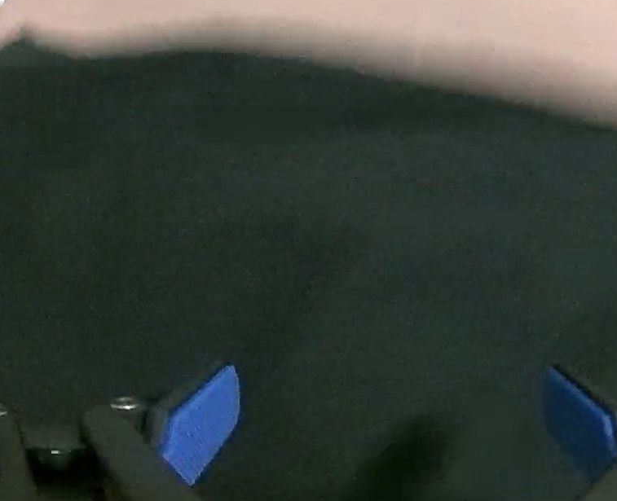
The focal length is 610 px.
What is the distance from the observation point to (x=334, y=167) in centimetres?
26.3

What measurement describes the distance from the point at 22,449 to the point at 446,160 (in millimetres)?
221

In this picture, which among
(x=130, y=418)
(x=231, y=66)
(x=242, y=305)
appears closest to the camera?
(x=130, y=418)

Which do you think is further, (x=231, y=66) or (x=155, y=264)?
(x=231, y=66)

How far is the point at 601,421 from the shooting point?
3.98 inches

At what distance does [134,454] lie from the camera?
0.088m

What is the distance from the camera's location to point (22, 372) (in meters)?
0.197

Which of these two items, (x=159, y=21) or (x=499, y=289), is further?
(x=159, y=21)

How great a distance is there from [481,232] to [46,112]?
224mm

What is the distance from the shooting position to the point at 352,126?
0.285 m

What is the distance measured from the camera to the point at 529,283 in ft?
0.716

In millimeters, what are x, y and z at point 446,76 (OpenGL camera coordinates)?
(73, 95, -319)

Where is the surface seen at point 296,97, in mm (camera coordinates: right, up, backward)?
(-7, 77, -302)

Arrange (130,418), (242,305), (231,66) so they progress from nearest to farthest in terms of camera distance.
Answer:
(130,418)
(242,305)
(231,66)

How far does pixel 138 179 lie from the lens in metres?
0.260

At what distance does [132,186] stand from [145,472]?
19.0 cm

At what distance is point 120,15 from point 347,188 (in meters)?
0.241

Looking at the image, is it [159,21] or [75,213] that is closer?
[75,213]

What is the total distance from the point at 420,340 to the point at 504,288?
4.0 centimetres

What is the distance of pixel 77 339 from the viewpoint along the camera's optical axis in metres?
0.207

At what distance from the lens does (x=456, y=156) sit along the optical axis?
0.268 meters

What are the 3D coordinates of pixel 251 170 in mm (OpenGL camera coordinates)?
(-25, 34, -262)

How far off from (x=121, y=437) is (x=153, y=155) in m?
0.197
